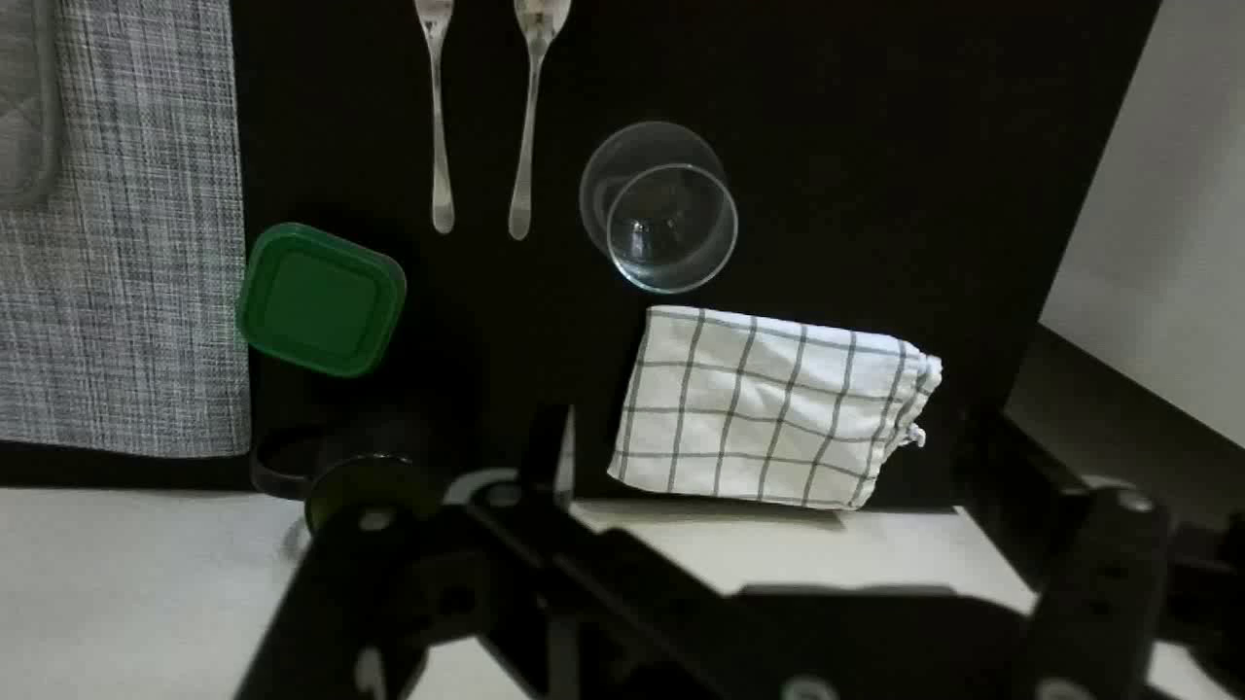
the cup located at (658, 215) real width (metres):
0.106
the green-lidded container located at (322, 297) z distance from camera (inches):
17.5
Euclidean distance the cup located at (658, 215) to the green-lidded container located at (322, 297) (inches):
8.6
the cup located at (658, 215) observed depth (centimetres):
46.1
